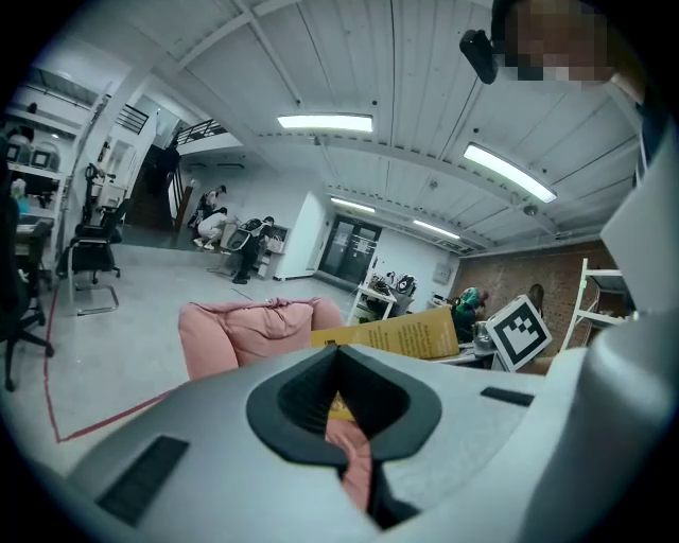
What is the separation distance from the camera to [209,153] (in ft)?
10.874

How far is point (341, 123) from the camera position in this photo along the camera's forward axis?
1.391 m

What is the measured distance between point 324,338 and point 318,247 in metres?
4.901

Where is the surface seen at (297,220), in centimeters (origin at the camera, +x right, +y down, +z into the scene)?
(-93.8, -114.7, 366.2)

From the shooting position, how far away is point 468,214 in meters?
2.855

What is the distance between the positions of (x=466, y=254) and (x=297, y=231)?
203.73 inches

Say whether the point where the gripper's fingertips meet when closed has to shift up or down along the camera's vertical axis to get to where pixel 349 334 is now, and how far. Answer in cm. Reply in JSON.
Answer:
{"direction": "down", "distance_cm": 5.5}

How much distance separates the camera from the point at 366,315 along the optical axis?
10.293 ft

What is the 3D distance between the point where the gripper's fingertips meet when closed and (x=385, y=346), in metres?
0.145

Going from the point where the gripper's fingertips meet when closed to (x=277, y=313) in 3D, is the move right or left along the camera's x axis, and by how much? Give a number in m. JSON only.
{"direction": "left", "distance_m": 0.206}

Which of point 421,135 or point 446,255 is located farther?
point 446,255

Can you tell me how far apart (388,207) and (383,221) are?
786mm

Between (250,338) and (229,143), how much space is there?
440.6 centimetres

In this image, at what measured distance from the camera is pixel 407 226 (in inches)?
173.90

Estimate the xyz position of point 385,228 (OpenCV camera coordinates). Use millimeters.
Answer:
(1533, -1259, 4872)

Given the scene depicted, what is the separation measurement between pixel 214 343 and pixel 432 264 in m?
5.449

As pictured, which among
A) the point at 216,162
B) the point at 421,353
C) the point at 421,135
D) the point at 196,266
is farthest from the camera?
the point at 216,162

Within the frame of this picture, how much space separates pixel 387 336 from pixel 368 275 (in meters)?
2.261

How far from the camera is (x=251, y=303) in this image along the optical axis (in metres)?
0.449

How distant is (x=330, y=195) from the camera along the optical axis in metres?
4.349

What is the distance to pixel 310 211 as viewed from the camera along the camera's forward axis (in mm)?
4027

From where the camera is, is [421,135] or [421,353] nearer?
[421,353]

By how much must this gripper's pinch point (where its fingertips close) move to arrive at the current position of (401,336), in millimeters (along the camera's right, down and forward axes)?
(88, 49, 109)

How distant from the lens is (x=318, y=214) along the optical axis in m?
4.468

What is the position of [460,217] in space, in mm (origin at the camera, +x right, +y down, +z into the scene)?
(2932, -1194, 3156)

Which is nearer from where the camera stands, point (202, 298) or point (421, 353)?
point (421, 353)

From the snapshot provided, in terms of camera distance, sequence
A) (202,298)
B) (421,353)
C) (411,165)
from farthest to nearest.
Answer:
(411,165)
(202,298)
(421,353)
